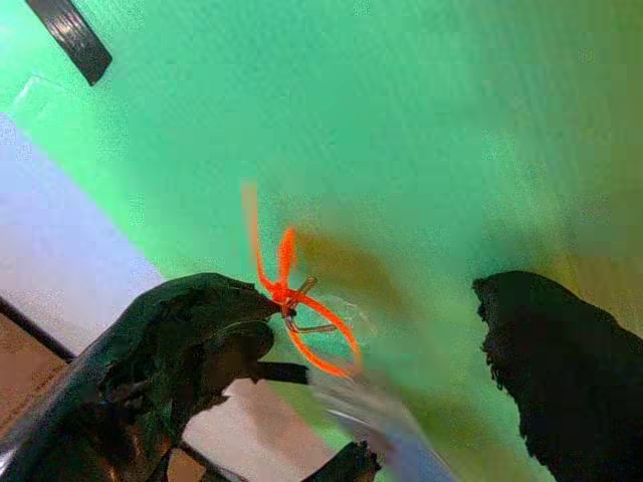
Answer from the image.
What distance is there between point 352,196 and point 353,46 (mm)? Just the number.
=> 36
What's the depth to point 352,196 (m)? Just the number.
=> 0.102
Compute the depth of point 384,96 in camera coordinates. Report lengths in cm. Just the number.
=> 8.1
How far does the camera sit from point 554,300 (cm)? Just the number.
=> 7.9
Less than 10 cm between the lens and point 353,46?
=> yep
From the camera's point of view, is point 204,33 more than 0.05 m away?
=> yep
